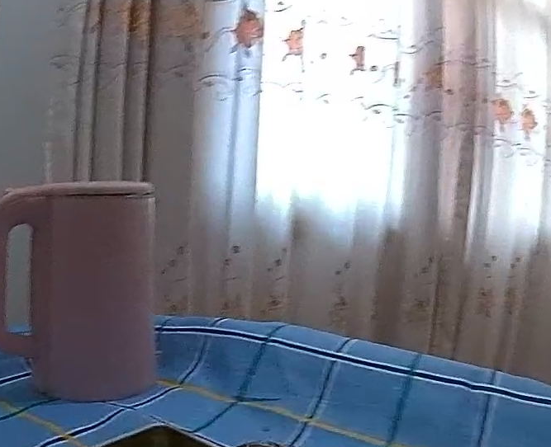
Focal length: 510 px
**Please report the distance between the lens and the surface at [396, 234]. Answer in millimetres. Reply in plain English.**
The camera is separated from the surface at [396, 234] by 1475 millimetres.

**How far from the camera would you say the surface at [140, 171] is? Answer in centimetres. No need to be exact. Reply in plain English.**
The distance between the lens and the surface at [140, 171] is 109 centimetres.

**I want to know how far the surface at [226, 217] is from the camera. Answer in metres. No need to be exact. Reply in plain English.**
The surface at [226, 217] sits 1.18 metres from the camera.

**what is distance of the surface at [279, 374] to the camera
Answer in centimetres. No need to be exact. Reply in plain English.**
In this image, the depth of the surface at [279, 374] is roughly 48 centimetres.

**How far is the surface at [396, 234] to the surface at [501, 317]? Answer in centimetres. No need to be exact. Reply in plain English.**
The distance of the surface at [396, 234] from the surface at [501, 317] is about 60 centimetres.

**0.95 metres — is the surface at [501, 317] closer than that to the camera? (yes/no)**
no

